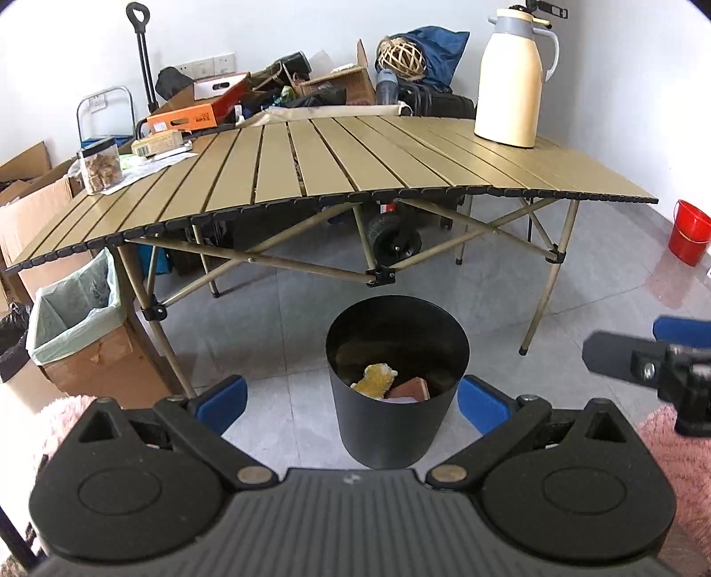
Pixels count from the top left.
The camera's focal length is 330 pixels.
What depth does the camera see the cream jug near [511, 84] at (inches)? I'd say 20.3 inches.
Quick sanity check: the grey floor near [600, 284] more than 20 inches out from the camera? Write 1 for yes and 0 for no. 1
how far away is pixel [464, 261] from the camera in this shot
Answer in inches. The depth is 44.7 inches.
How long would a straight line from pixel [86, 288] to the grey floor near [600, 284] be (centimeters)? roughly 162.5 centimeters
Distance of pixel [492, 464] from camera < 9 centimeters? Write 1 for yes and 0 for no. 1
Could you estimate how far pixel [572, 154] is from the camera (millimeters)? 628 millimeters.
